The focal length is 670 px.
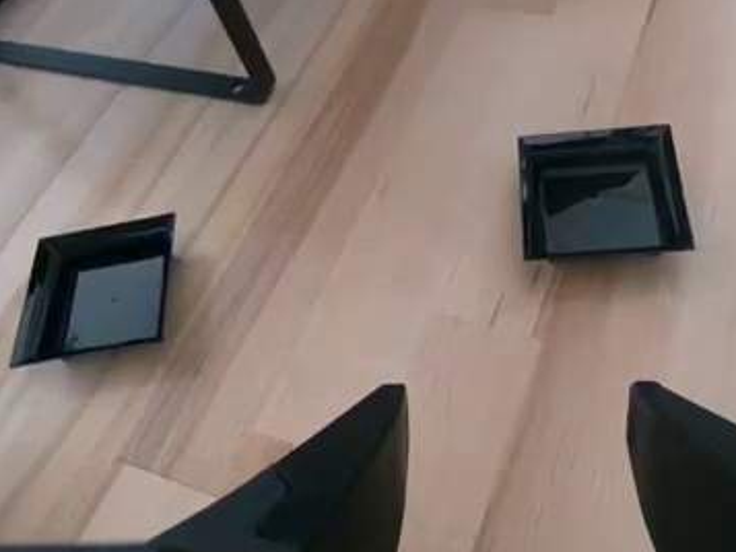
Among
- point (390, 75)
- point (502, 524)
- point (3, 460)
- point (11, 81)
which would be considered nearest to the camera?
point (502, 524)

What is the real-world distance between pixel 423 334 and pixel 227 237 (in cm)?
10.4

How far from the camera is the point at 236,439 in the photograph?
0.254 meters

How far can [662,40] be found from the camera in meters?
0.308

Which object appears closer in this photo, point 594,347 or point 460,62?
point 594,347

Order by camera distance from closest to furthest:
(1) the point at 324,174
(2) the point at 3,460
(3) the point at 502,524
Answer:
(3) the point at 502,524
(2) the point at 3,460
(1) the point at 324,174

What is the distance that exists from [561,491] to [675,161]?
0.139m

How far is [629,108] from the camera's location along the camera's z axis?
0.290 m

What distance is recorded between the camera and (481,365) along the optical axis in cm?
24.4

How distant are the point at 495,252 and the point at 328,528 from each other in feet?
0.703

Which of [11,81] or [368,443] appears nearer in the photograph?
[368,443]

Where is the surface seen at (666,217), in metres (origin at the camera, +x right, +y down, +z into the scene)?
(0.116, -0.023, 0.247)

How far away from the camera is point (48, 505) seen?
25.9cm

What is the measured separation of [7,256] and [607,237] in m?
0.270

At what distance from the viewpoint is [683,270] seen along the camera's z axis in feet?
0.793

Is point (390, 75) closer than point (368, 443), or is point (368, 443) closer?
point (368, 443)

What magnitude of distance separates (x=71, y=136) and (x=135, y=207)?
0.070 meters

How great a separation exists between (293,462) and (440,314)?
185mm

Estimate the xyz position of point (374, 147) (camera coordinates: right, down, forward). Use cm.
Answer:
(0.4, -5.9, 31.5)

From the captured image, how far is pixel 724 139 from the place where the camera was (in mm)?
269

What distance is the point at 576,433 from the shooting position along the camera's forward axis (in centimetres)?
22.1

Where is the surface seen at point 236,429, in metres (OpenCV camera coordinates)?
(-0.048, 0.057, 0.256)

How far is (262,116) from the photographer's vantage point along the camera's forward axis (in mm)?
344
